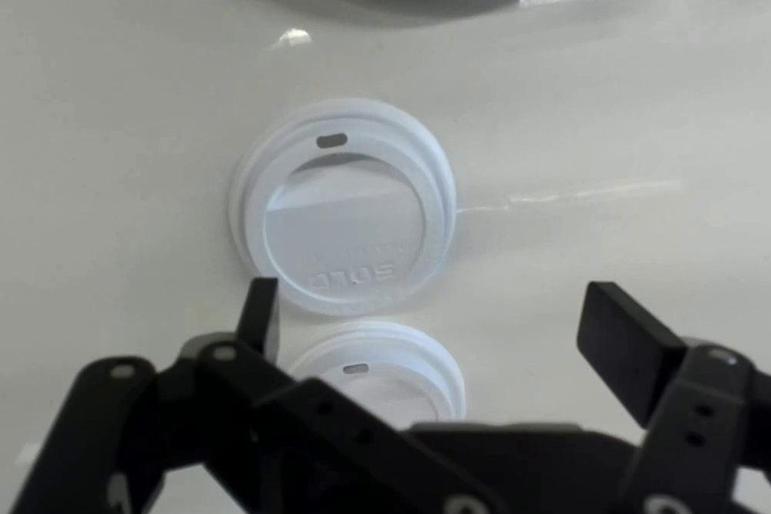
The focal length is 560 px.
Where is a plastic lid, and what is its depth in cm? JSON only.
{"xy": [341, 209], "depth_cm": 21.9}
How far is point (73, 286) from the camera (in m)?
0.244
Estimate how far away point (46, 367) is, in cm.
26.1
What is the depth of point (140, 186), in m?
0.227
